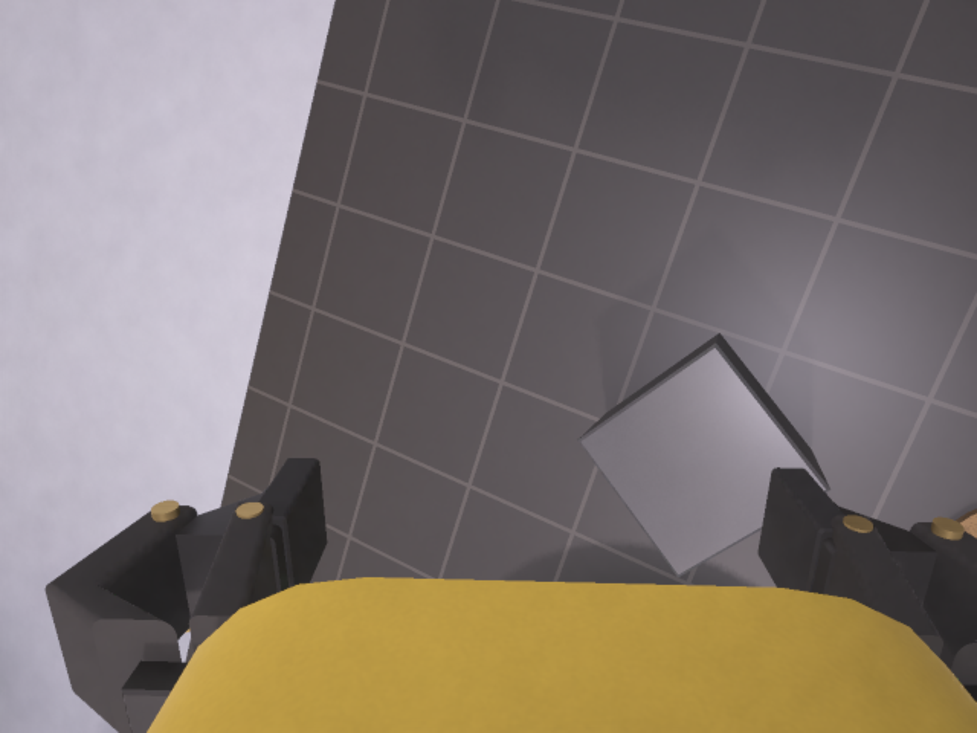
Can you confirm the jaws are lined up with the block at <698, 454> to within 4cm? nope
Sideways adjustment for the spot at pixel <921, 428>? right by 14.3cm
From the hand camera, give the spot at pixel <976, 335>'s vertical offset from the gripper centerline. up by 0.7cm
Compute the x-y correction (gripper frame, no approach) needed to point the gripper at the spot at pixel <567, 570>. right by 2.0cm, then down by 11.0cm
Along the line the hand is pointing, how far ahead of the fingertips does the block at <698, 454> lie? about 7.2cm
